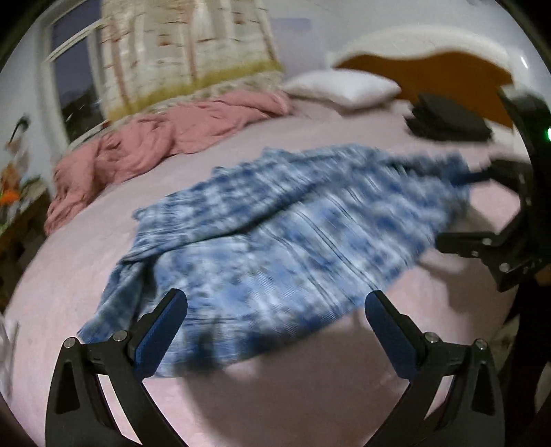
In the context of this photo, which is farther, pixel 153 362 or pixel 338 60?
pixel 338 60

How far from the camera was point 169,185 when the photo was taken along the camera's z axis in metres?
0.56

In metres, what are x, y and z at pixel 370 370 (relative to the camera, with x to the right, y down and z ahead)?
(0.066, 0.096, 0.111)

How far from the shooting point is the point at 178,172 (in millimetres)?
654

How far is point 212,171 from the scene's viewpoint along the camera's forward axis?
1.670 feet

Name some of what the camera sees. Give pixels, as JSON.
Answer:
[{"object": "dark window", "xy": [74, 86]}]

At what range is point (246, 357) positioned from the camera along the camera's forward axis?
0.14 m

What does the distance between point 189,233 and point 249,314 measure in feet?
0.43

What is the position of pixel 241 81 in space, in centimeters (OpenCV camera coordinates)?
(-20.7, -96.1, 111.4)

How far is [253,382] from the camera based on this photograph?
12.6 centimetres

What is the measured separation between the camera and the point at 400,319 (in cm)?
7.2

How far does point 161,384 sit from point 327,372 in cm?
14.0

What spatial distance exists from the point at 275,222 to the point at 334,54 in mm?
1634

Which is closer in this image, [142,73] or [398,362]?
[398,362]

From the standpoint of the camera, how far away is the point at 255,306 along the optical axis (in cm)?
16.6

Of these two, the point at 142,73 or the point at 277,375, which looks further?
the point at 142,73

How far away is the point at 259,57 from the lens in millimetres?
1035

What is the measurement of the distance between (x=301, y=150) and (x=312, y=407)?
0.56 metres
